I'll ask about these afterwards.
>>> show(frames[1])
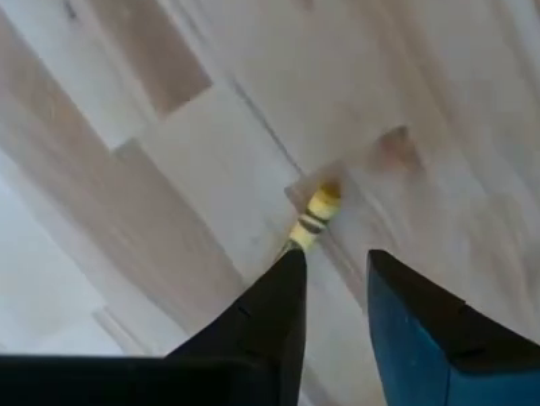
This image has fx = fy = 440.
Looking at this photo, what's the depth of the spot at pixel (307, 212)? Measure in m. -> 0.143
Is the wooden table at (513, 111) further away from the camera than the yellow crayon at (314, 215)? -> no
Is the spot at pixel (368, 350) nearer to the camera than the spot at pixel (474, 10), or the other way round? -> spot at pixel (474, 10)
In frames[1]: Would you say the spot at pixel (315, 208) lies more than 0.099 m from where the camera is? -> yes
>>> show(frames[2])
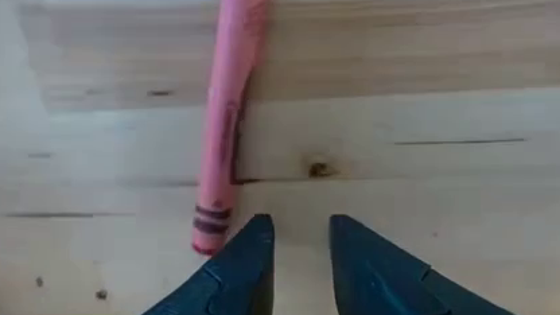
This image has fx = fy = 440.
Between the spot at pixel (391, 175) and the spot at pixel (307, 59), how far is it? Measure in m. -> 0.033
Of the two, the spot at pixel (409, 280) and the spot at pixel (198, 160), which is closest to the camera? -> spot at pixel (409, 280)
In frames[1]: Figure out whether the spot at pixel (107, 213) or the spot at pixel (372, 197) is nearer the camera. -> spot at pixel (372, 197)
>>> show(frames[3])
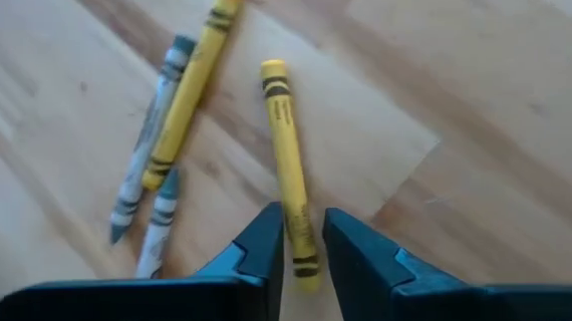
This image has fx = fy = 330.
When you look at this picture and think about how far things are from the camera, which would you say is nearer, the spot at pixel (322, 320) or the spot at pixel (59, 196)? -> spot at pixel (322, 320)
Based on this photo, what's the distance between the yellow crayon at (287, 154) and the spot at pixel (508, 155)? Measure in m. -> 0.062
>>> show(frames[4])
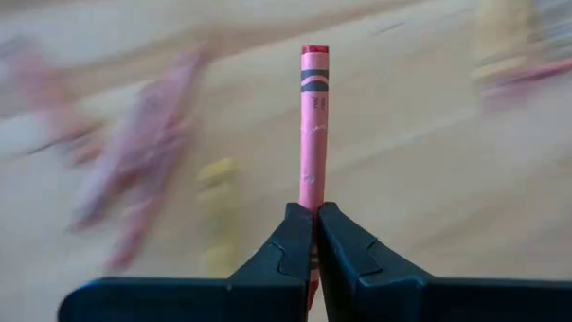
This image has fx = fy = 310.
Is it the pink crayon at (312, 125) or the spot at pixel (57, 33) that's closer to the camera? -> pink crayon at (312, 125)
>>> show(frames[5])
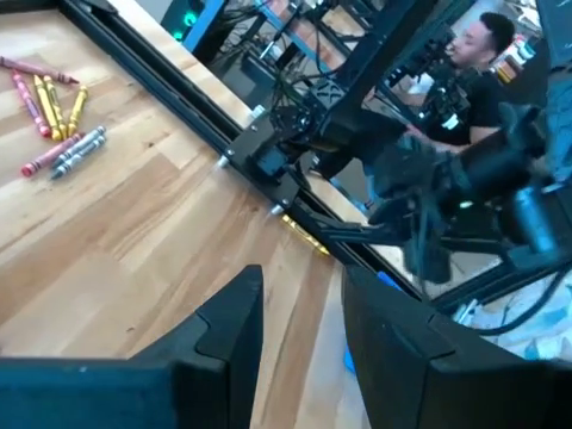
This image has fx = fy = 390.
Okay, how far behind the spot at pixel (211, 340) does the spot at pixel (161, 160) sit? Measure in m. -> 0.423
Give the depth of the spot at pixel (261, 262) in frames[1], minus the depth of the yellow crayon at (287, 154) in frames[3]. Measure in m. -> 0.052
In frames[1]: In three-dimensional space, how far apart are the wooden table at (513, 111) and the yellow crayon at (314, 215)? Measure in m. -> 0.067
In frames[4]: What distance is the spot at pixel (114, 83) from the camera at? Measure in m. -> 0.176
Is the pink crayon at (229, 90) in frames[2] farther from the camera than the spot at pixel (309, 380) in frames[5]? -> no
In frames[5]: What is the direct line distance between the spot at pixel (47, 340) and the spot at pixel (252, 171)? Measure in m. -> 0.356
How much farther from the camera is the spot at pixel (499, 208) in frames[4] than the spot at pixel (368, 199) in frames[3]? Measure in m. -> 0.114
